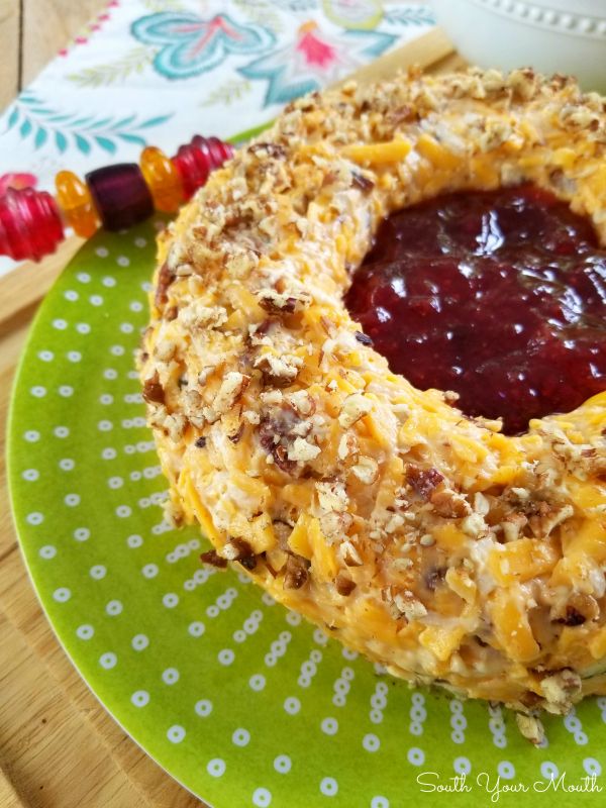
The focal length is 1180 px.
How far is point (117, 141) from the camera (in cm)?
30.0
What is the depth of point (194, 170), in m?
0.258
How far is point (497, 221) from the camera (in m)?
0.224
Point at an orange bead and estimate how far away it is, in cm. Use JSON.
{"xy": [76, 204], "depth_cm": 25.0}
